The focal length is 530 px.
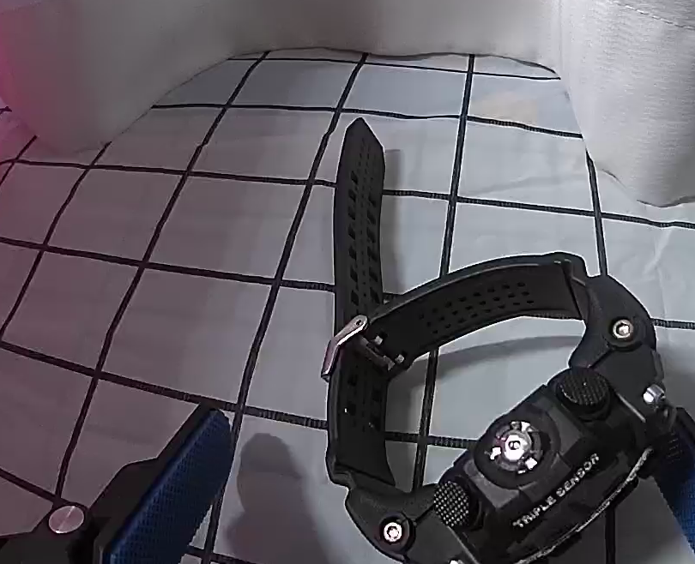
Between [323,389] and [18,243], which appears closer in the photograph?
[323,389]

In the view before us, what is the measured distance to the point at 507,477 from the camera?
69 mm

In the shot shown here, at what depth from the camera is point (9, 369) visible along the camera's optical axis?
0.145 m

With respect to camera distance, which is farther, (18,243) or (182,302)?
(18,243)

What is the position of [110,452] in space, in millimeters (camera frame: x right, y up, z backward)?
(-66, -46, -129)

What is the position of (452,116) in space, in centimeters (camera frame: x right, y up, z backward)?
(3.8, 6.2, -18.6)

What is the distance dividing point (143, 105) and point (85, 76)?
0.032 metres

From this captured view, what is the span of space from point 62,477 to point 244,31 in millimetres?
192

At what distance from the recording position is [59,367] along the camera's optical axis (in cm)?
14.4

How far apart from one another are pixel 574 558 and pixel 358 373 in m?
0.067

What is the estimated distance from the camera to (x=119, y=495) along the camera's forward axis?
81mm

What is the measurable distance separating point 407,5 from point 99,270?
0.510ft

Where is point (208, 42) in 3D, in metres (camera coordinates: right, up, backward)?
(-0.066, 0.105, -0.213)

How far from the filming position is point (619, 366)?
0.246 feet

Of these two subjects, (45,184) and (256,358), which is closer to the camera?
(256,358)

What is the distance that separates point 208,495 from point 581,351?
0.265 feet

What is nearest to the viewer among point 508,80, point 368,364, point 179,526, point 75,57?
point 179,526

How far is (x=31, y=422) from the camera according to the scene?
13.5cm

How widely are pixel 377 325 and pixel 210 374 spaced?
0.052 meters

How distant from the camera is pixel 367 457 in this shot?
0.358 ft

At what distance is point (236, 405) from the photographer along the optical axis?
134 millimetres

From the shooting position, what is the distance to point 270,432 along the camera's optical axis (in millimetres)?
129

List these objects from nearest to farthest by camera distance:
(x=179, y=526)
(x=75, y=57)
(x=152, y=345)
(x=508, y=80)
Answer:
1. (x=179, y=526)
2. (x=152, y=345)
3. (x=75, y=57)
4. (x=508, y=80)
